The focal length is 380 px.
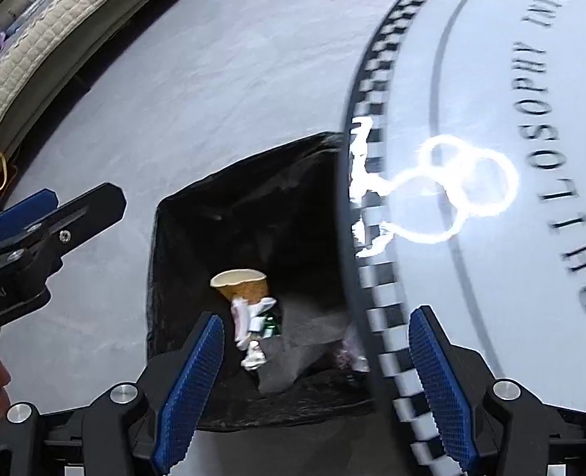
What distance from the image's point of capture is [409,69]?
0.258 m

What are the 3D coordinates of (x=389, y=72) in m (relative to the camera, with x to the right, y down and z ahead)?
(0.072, -0.125, 0.262)

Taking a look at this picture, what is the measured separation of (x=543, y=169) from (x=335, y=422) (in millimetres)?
510

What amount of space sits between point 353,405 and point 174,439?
31.2cm

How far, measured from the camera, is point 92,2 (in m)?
1.133

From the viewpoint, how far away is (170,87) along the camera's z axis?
1.143 meters

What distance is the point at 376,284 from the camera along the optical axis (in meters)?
0.201

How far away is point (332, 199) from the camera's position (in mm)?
474

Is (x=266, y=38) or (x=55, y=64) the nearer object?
(x=266, y=38)

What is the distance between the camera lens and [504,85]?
0.224 meters

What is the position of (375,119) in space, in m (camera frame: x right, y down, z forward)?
(0.056, -0.081, 0.248)

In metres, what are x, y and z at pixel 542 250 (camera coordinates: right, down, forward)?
(0.134, 0.008, 0.174)

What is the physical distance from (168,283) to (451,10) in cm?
51.2

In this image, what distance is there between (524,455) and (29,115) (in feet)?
5.588

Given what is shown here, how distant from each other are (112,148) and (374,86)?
1.086m

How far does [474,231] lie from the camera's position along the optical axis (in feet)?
0.633

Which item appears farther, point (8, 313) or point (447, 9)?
point (447, 9)

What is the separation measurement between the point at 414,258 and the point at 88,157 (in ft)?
4.138

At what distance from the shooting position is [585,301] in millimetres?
154

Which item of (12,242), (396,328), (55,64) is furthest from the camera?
(55,64)

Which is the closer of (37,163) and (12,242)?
(12,242)

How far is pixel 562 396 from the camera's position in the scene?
0.140 m

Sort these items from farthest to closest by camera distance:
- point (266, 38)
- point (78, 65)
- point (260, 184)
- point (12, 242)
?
point (78, 65) > point (266, 38) > point (260, 184) > point (12, 242)
